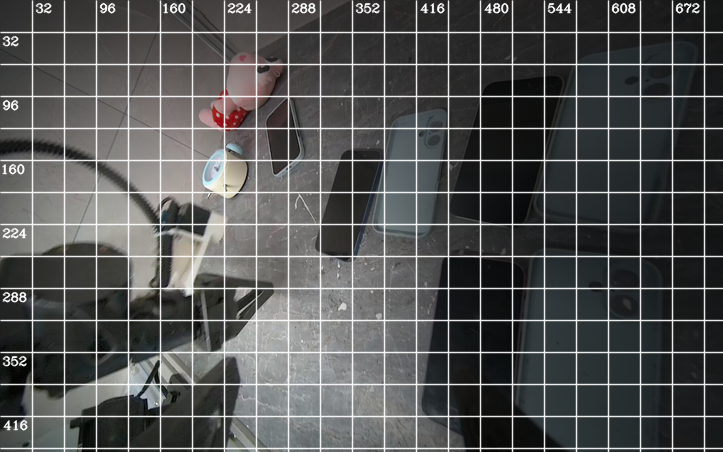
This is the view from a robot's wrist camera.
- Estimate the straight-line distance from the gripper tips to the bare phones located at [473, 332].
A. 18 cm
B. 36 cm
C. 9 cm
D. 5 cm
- A.
